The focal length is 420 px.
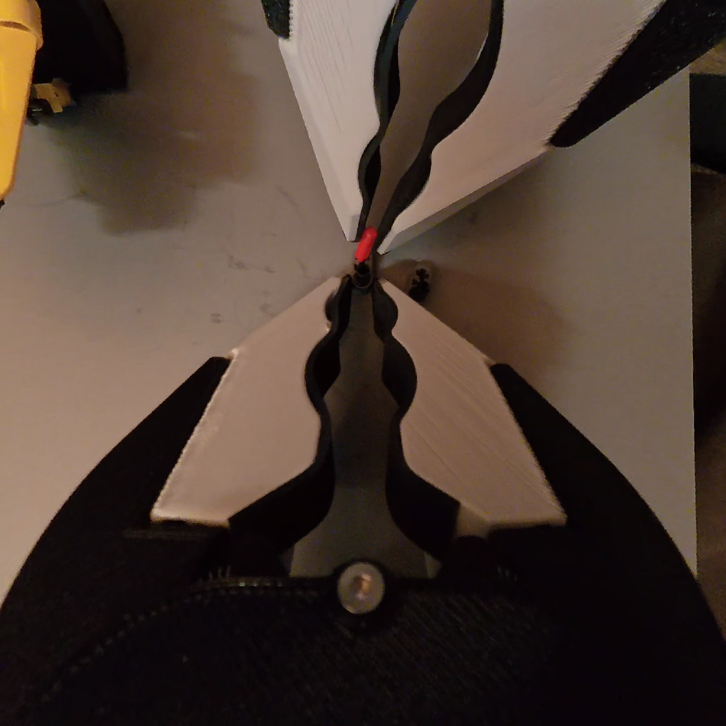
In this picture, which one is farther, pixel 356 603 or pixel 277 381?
pixel 277 381

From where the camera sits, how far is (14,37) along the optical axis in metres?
0.075

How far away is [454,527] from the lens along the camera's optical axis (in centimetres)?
6.9

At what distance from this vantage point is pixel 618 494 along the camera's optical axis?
2.73 inches

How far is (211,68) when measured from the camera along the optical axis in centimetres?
15.6

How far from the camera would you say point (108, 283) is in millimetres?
141

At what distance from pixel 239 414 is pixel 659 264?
186 millimetres

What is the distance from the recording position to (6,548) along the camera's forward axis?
0.418ft

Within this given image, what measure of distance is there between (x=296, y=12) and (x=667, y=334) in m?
0.179

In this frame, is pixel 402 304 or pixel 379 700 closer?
pixel 379 700

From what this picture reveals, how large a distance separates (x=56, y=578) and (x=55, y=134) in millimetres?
157

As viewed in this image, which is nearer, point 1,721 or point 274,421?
point 1,721

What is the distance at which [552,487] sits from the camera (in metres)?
0.070

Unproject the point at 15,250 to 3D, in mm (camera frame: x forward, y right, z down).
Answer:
(137, -116, -39)

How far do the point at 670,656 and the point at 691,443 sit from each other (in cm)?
14.5

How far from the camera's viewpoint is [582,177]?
0.576 ft

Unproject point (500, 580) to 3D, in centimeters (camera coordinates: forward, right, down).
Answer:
(6.0, 1.9, 2.9)
